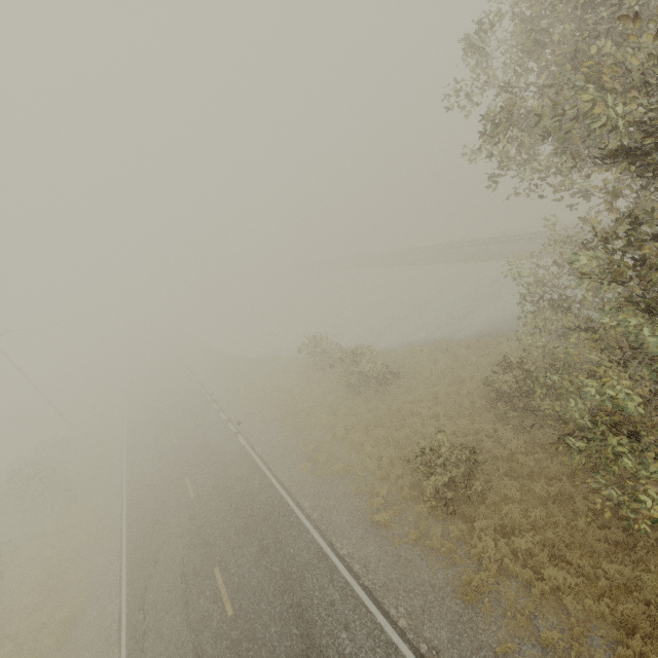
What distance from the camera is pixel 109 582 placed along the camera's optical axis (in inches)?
583

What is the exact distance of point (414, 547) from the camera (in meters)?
11.0

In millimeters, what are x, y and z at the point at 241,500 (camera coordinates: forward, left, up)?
(15820, 4227, -8232)

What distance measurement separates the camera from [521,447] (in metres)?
12.8

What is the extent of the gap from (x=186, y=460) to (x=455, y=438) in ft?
53.9

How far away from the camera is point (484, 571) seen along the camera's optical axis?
962 cm

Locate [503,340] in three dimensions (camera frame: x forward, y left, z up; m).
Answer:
(19.31, -10.23, -0.69)

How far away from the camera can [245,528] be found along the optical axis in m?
14.1

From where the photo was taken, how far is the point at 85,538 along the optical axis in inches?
714

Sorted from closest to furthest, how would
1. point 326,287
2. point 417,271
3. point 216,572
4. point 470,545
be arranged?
point 470,545
point 216,572
point 417,271
point 326,287

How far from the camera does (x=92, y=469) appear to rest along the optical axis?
25.1 m

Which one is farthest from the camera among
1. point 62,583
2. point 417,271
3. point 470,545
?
point 417,271

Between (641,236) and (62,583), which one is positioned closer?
(641,236)

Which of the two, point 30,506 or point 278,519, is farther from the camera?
point 30,506

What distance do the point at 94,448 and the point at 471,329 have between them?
106ft

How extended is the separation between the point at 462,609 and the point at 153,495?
17.1 metres

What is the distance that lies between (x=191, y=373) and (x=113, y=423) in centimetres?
855

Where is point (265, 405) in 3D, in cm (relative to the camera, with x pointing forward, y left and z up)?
(2319, 446, -540)

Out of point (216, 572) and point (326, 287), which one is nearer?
point (216, 572)

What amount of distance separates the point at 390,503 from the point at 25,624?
16856 mm
